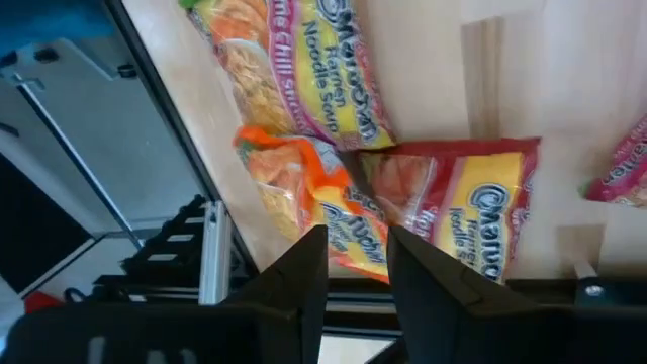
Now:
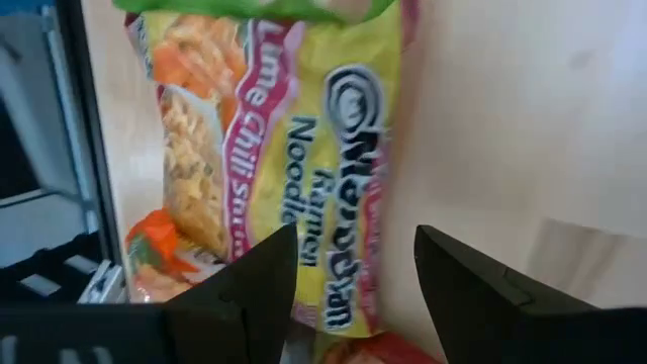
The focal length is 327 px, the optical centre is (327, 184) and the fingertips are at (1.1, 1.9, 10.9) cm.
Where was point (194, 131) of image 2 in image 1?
[249, 62]
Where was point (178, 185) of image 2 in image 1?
[249, 102]
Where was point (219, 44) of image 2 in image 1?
[248, 2]
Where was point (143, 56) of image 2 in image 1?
[203, 30]
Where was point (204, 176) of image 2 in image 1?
[263, 87]
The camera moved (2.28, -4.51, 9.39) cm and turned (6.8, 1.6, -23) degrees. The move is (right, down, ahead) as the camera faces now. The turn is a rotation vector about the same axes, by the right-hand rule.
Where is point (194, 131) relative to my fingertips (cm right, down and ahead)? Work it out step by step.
In image 1: (249, 62)
Lens distortion: small
Corrected for the turn = (249, 62) rotated by (-6.8, -1.6, 23) degrees = (287, 82)
Parallax in x = 287 - 194 = 93 px
Pixels from centre = 287 - 327 = -40 px
Depth = (focal length * move right - pixels from centre * move ahead) / parallax = (327 * 2.28 - (-40) * 9.39) / 93 = (745.56 - (-375.6)) / 93 = 1121.16 / 93 = 12.1 cm
Right of the camera = (x - centre x) * depth / focal length = (194 - 327) * 12.1 / 327 = -4.9 cm
Down from the camera = (y - centre y) * depth / focal length = (131 - 184) * 12.1 / 327 = -2.0 cm
From the fingertips = (right, down, depth) - fingertips = (-4.9, -2.0, 12.1) - (1.1, 1.9, 10.9) = (-6.0, -3.9, 1.2) cm
Would the fingertips close on that exact spot? no
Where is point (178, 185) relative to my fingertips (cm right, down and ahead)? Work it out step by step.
In image 1: (249, 102)
Lens distortion: small
Corrected for the turn = (249, 102) rotated by (-6.8, -1.6, 23) degrees = (272, 116)
Parallax in x = 272 - 178 = 94 px
Pixels from centre = 272 - 327 = -55 px
Depth = (focal length * move right - pixels from centre * move ahead) / parallax = (327 * 2.28 - (-55) * 9.39) / 94 = (745.56 - (-516.45)) / 94 = 1262.01 / 94 = 13.4 cm
Right of the camera = (x - centre x) * depth / focal length = (178 - 327) * 13.4 / 327 = -6.1 cm
Down from the camera = (y - centre y) * depth / focal length = (185 - 184) * 13.4 / 327 = 0.0 cm
From the fingertips = (right, down, depth) - fingertips = (-6.1, 0.0, 13.4) - (1.1, 1.9, 10.9) = (-7.2, -1.9, 2.5) cm
Would the fingertips close on that exact spot? no
